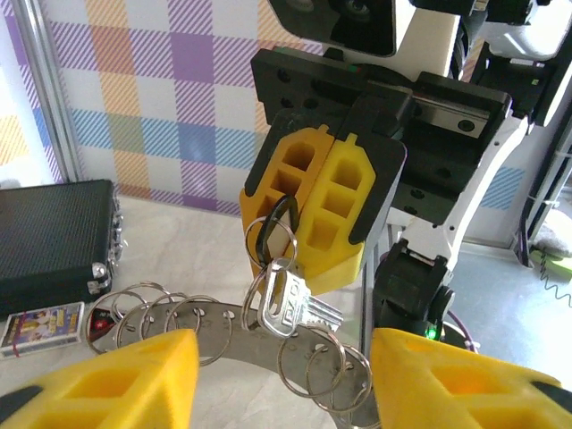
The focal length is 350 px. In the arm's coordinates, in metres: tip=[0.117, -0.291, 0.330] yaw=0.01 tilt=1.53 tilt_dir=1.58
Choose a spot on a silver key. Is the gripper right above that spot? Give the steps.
Silver key: pixel (293, 306)
Where the gripper would land: below the image
Gap right in the image ≈ 0.004 m
Gap up in the image ≈ 0.027 m
Image right, in the arm's axes = (cos(yaw), sin(yaw)) = (cos(0.01), sin(0.01)) = (1.000, 0.010)
Image up, in the arm's axes = (-sin(yaw), cos(yaw)) = (-0.010, 1.000)
Move = gap right · image right + gap up · image up = 0.004 · (1.000, 0.010) + 0.027 · (-0.010, 1.000) = (0.004, 0.027) m
New position = tip + move = (0.117, -0.291) + (0.004, 0.027) = (0.121, -0.264) m
Distance to move = √(0.004² + 0.027²) = 0.027 m
Lined up (within 0.02 m)? 0.027 ≥ 0.02, so no
